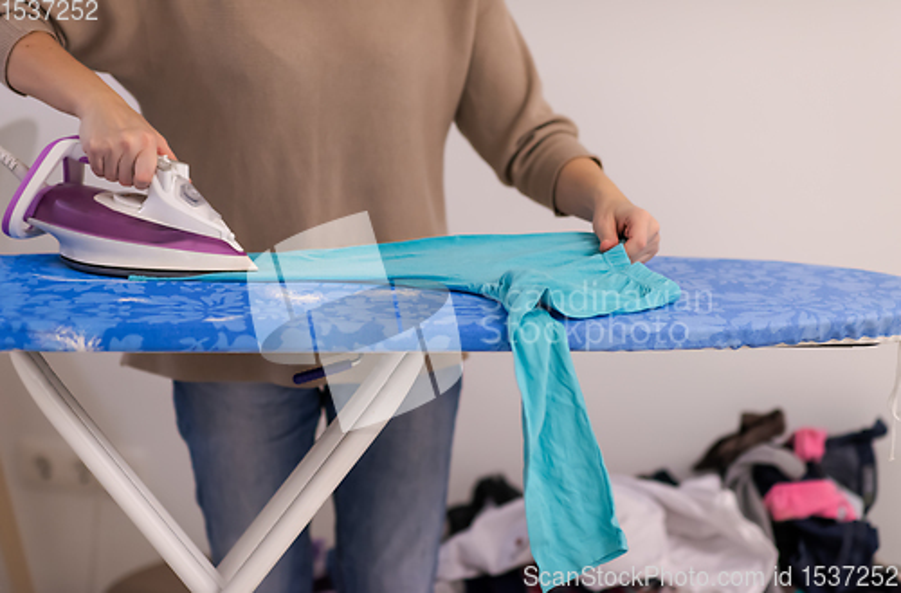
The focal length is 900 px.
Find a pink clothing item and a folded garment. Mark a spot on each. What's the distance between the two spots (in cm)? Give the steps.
Pink clothing item: at (808, 501), depth ≈ 191.8 cm
Folded garment: at (536, 355), depth ≈ 90.9 cm
Difference across the image ≈ 77.3 cm
Depth difference = 191.8 - 90.9 = 100.9 cm
Distance = √(difference across the image² + depth difference²) = √(77.3² + 100.9²) = 127.1 cm
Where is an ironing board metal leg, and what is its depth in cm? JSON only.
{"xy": [310, 465], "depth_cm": 105.1}
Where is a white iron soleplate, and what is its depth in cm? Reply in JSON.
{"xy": [139, 255], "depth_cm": 106.5}
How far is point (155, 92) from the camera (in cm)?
120.0
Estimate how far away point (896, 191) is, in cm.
208.1
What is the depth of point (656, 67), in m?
2.034
